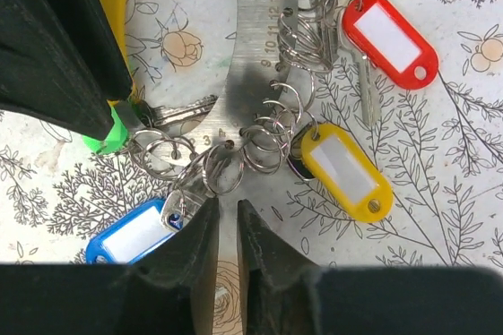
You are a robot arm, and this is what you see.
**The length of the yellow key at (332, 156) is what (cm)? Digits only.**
5

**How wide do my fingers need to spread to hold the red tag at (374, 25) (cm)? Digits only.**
2

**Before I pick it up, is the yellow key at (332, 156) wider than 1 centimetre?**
yes

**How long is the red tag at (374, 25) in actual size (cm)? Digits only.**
5

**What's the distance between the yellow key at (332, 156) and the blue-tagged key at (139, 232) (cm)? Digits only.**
9

